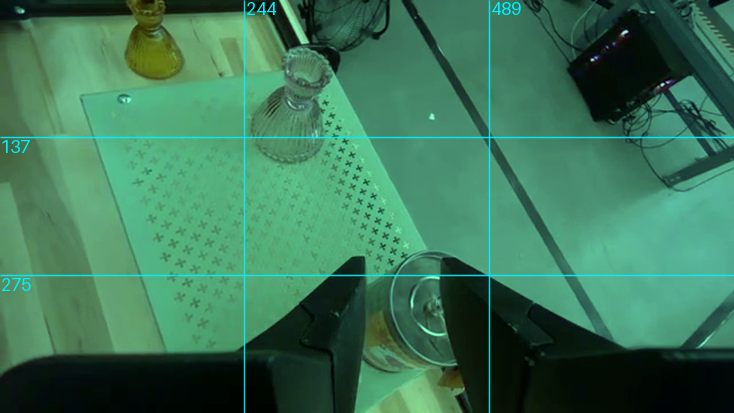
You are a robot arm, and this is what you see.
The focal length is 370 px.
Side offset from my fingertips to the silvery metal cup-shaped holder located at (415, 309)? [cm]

1.6 to the right

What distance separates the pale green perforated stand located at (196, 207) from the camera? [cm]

29.6

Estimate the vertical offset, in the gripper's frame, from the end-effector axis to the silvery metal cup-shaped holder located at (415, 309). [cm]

9.0 down

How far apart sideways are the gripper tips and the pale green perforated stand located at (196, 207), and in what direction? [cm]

15.3 to the left

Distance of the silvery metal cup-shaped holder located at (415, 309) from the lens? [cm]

23.8

